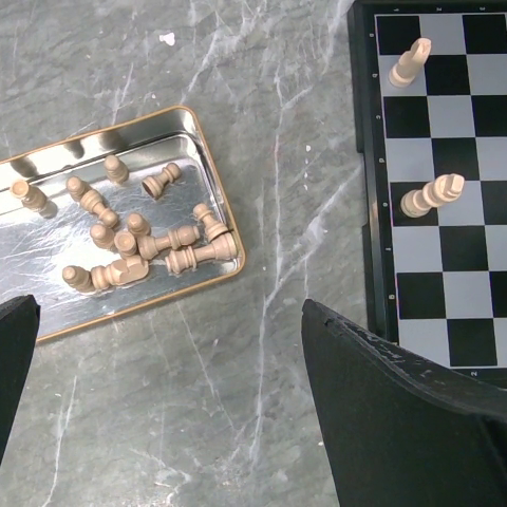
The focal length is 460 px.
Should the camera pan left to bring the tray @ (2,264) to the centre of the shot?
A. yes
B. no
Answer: A. yes
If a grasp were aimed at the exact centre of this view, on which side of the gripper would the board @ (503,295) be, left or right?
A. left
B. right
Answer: B. right
